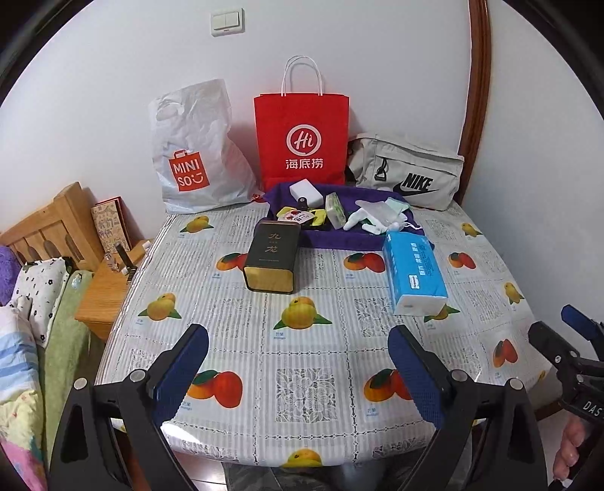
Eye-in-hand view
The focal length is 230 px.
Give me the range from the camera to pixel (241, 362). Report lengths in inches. 11.9 in
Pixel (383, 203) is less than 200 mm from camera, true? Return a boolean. false
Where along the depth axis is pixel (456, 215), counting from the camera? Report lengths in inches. 23.1 in
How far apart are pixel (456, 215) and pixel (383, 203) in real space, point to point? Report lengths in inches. 11.4 in
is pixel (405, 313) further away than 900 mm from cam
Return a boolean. false
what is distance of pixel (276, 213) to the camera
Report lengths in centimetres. 51.8 cm
